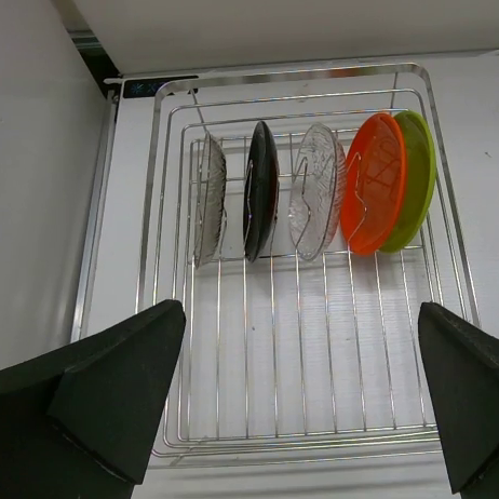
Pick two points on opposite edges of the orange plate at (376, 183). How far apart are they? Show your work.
Real size: about 14.4 cm
Edge pixels: (367, 253), (382, 114)
Size in pixels = sqrt((382 - 367)^2 + (253 - 114)^2) = 140 px
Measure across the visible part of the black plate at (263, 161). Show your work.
Real size: about 13.8 cm
Edge pixels: (255, 259), (266, 126)
Size in pixels = sqrt((266 - 255)^2 + (259 - 126)^2) = 133 px
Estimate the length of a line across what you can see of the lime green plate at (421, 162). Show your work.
Real size: about 12.7 cm
Edge pixels: (404, 245), (418, 114)
Size in pixels = sqrt((418 - 404)^2 + (245 - 114)^2) = 132 px
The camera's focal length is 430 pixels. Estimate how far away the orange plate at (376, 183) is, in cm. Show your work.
Distance = focal length * real size / size in pixels = 430 * 14.4 / 140 = 44.2 cm
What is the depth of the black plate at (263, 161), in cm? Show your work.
Distance = focal length * real size / size in pixels = 430 * 13.8 / 133 = 44.6 cm
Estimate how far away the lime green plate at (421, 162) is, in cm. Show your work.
Distance = focal length * real size / size in pixels = 430 * 12.7 / 132 = 41.4 cm
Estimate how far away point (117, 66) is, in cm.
63.0
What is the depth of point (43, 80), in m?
0.496
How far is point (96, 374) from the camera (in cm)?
9.3
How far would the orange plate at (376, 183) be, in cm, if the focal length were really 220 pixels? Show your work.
Distance = focal length * real size / size in pixels = 220 * 14.4 / 140 = 22.6 cm
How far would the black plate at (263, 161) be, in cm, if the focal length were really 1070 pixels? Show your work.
Distance = focal length * real size / size in pixels = 1070 * 13.8 / 133 = 111.0 cm
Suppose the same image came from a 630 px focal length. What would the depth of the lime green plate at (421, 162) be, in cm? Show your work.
Distance = focal length * real size / size in pixels = 630 * 12.7 / 132 = 60.6 cm
